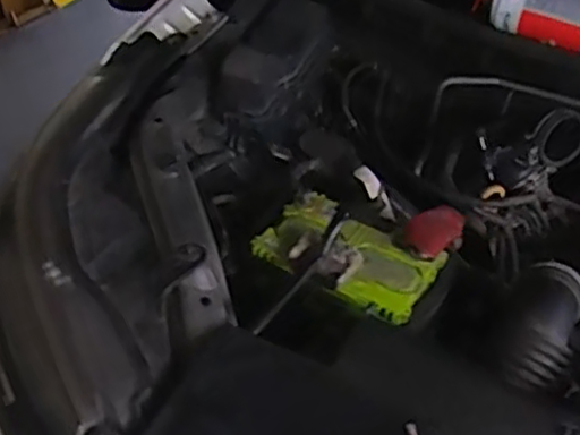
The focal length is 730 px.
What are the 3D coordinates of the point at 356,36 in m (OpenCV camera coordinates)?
(0.099, -0.272, 1.121)

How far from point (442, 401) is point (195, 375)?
21.6cm

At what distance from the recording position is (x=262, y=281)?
33.11 inches

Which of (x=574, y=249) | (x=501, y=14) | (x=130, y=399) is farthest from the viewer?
(x=574, y=249)

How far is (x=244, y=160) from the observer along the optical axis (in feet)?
3.12

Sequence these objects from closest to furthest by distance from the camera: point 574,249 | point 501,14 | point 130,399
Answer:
point 130,399 → point 501,14 → point 574,249

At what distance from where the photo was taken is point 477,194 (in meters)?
0.86

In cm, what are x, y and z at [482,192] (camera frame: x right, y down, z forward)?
(22.0, -2.9, 85.7)

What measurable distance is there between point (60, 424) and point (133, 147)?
1.524 ft

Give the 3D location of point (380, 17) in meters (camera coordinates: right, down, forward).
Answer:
(0.132, -0.295, 1.100)

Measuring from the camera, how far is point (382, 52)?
1.15 metres

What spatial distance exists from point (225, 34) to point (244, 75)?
0.267ft

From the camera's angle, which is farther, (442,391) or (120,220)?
(120,220)

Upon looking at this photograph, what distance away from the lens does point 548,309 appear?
0.71m

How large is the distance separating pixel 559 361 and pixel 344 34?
0.60m

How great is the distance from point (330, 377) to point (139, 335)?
7.18 inches

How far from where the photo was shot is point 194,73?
941mm

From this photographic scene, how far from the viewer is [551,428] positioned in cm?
61.9

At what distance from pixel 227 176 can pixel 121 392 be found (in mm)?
384

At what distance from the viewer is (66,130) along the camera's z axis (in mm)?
822

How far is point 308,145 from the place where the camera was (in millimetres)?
1029

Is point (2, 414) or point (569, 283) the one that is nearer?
point (569, 283)

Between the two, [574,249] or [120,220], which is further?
[574,249]
